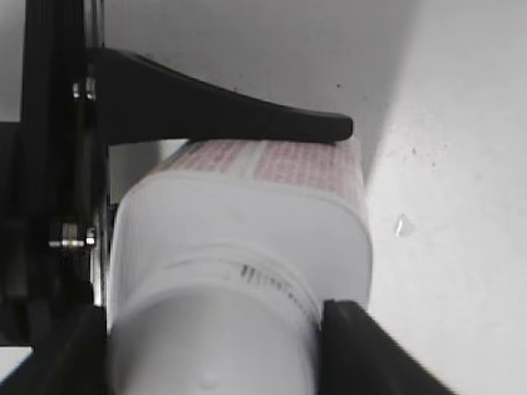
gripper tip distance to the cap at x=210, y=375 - 0.015 m
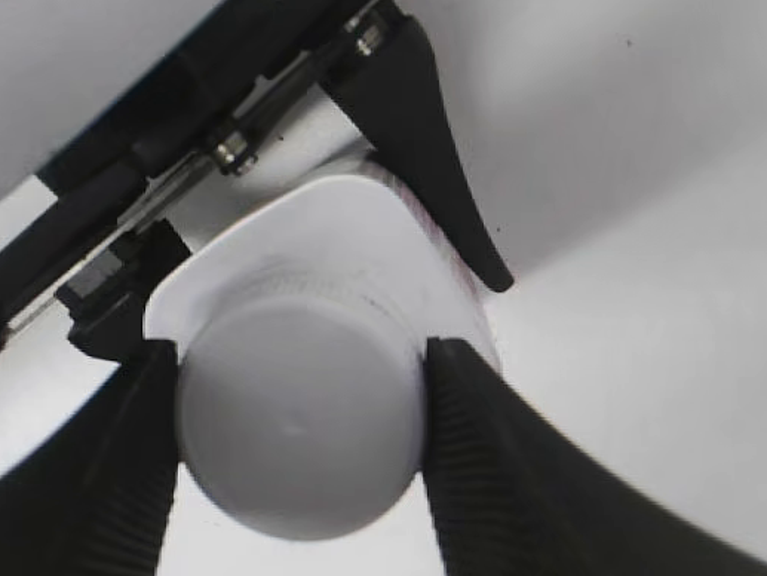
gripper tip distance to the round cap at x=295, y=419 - 0.018 m
